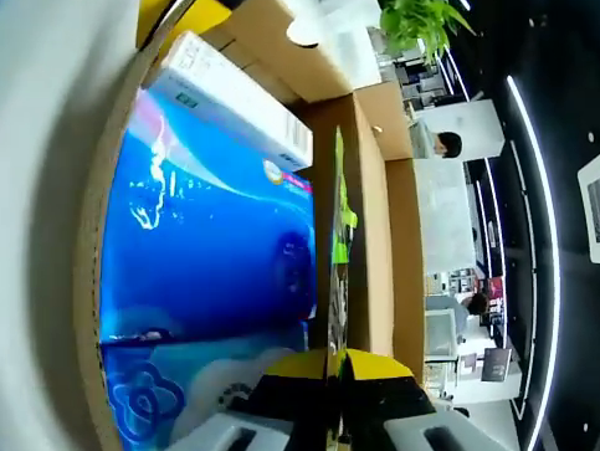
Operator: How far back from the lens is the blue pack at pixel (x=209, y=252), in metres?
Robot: 0.104 m
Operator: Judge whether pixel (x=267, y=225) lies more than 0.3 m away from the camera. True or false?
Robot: false
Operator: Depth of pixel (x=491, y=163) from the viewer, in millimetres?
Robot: 3945 mm
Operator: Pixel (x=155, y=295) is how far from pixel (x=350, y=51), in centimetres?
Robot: 75.0 cm
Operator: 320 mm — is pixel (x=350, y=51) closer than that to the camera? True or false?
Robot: false
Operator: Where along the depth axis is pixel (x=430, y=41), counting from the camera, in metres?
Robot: 0.439 m
